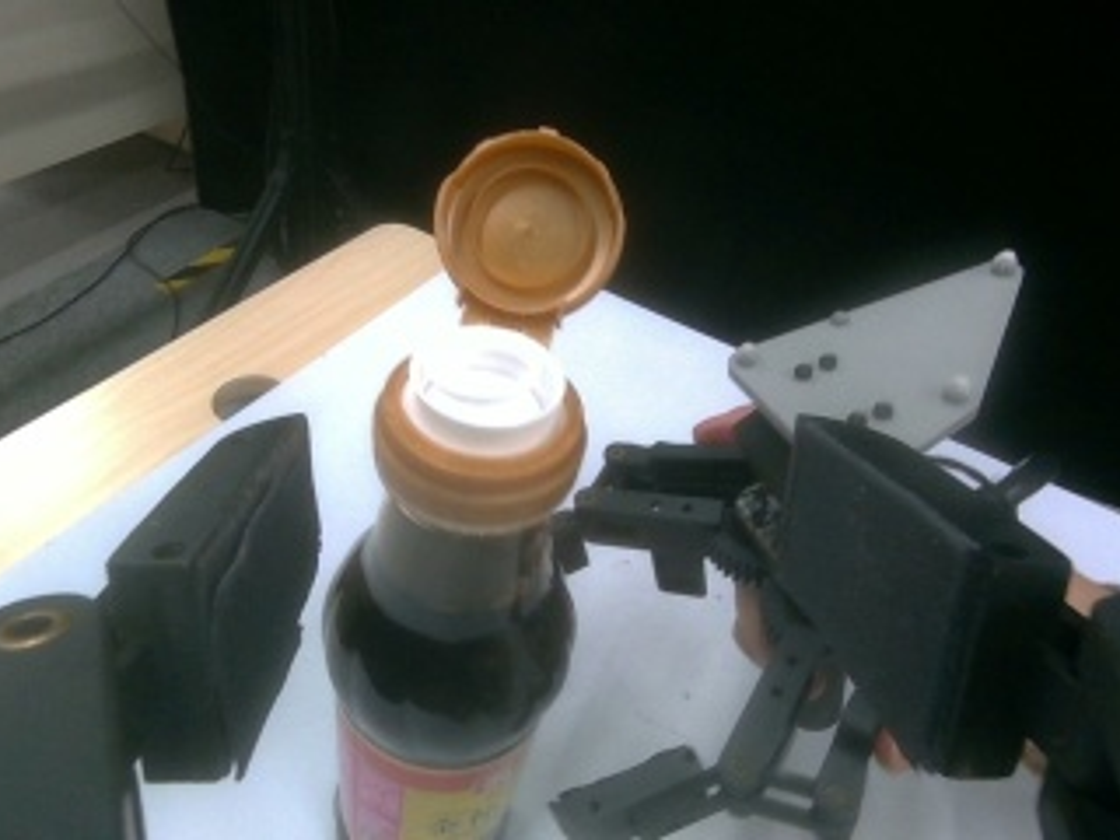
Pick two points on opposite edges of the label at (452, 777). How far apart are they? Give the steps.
True span ≈ 5.1 cm
Endpoints: (341, 777), (516, 777)
Apparent span = 516 - 341 = 175 px
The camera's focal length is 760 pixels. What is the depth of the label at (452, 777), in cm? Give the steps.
Depth = focal length · true span / apparent span = 760 · 5.1 / 175 = 22.1 cm
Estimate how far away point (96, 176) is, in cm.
193.4
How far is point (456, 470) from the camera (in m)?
0.13
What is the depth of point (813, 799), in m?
0.18
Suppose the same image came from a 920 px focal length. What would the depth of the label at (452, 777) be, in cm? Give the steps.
Depth = focal length · true span / apparent span = 920 · 5.1 / 175 = 26.8 cm
